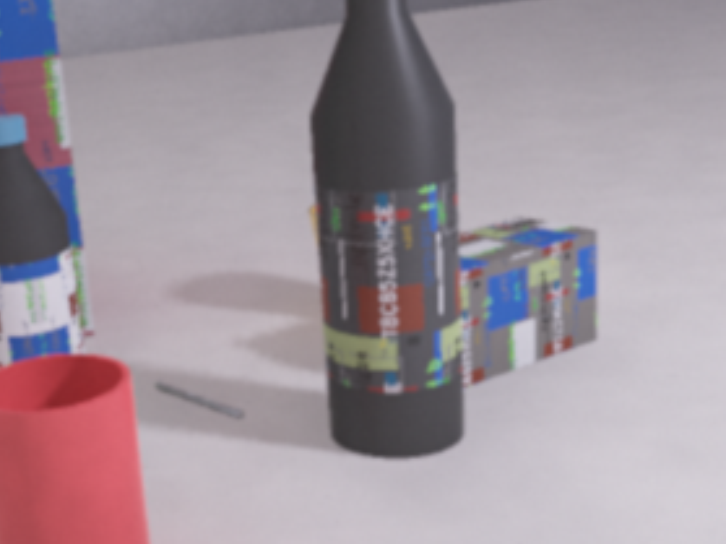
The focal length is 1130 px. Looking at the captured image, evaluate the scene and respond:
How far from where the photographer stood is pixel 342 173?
59.5cm

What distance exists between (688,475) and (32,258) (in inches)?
14.22

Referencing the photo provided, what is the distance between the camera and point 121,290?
967 millimetres

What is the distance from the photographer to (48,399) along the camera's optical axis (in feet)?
1.73

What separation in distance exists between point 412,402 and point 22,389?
0.21m

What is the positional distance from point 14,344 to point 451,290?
0.810 ft

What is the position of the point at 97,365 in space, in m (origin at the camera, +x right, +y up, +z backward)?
(-0.125, -0.044, -0.520)

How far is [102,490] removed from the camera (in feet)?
1.56

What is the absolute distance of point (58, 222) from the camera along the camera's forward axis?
63.0 cm

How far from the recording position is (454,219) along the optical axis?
24.36 inches

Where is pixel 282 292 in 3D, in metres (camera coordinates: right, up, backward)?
(-0.068, -0.017, -0.937)

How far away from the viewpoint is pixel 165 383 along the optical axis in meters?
0.74

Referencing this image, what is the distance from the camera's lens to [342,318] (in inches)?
24.48

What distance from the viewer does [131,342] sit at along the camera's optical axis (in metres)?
0.83

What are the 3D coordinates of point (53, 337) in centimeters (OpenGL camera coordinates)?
(-17.9, -3.8, -63.6)
